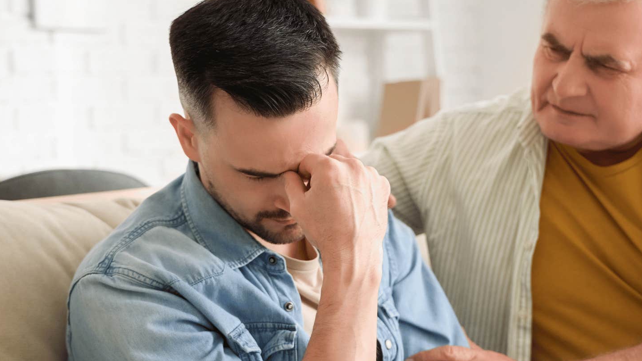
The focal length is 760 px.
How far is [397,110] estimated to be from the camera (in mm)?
3090

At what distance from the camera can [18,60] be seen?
2.42 metres

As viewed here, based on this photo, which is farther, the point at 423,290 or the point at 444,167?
the point at 444,167

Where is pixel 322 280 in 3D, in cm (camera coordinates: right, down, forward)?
(0, 16, 122)

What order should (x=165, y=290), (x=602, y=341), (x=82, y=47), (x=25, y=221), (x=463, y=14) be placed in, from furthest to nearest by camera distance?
(x=463, y=14), (x=82, y=47), (x=602, y=341), (x=25, y=221), (x=165, y=290)

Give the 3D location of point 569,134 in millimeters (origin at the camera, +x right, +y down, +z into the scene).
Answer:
(496, -93, 1484)

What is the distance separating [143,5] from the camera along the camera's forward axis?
2664 millimetres

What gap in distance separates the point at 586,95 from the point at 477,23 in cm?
241

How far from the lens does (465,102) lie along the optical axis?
12.2ft

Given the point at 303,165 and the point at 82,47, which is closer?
the point at 303,165

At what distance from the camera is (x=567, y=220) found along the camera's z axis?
155 centimetres

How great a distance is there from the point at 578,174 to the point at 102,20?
5.54 ft

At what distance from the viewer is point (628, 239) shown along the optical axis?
1497 mm

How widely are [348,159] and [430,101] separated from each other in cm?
202

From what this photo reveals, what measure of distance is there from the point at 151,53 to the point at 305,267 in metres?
1.70

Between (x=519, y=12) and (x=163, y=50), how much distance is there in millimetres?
1769

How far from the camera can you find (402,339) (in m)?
1.26

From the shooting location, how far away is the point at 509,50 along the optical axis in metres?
3.64

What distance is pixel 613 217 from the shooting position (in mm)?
1516

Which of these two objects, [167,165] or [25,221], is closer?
[25,221]

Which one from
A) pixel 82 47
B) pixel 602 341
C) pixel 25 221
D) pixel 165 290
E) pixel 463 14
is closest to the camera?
pixel 165 290

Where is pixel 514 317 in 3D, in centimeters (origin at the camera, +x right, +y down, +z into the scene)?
(39, 28, 152)

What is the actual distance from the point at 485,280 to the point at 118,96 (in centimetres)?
157
